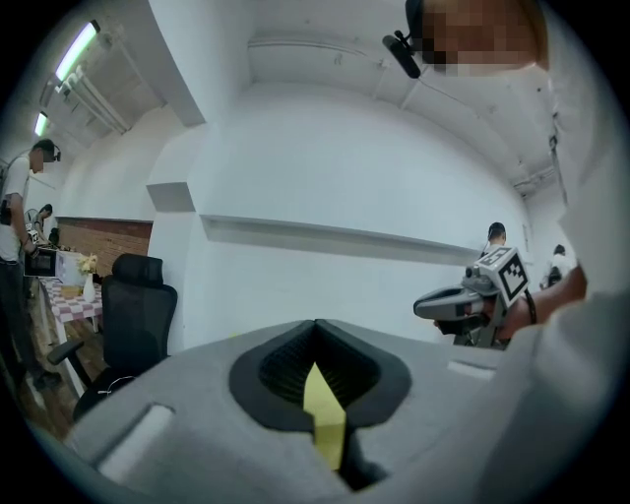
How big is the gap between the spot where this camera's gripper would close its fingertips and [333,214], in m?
0.85

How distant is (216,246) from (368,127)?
161.9cm

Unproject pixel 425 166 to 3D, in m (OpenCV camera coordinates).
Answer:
(1.019, -0.770, 1.078)

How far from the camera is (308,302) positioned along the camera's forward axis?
978 mm

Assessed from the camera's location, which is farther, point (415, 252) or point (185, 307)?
point (415, 252)

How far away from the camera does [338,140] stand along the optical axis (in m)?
1.01

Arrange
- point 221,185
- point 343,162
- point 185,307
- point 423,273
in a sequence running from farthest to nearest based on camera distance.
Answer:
point 423,273 → point 343,162 → point 221,185 → point 185,307

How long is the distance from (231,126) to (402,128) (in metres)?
1.60

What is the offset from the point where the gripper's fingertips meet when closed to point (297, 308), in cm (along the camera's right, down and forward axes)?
(-12.6, 34.4, 85.6)

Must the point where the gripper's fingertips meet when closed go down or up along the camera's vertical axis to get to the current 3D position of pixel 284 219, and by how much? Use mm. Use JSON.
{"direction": "up", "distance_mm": 241}

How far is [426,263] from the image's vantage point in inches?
43.41

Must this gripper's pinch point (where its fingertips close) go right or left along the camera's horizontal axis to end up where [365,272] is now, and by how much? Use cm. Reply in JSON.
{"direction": "right", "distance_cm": 36.0}

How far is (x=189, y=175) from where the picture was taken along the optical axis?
67.2 centimetres

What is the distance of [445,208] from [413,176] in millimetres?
402

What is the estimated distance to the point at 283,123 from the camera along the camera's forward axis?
984 millimetres

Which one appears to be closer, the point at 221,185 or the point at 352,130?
the point at 221,185

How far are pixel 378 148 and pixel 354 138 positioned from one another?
21.2cm

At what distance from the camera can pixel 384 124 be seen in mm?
1103

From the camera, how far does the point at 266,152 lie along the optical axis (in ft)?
3.05

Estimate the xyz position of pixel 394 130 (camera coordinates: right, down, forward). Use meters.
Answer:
(0.764, -1.160, 1.106)

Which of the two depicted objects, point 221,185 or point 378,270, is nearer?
point 221,185

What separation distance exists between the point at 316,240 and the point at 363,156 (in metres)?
0.76

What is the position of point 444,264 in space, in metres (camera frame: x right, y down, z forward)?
(1.197, 0.131, 1.121)

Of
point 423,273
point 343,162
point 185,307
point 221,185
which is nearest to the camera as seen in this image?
point 185,307

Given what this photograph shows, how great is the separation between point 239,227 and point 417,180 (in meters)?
1.47

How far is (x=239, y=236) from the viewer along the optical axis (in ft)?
3.28

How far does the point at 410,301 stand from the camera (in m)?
1.04
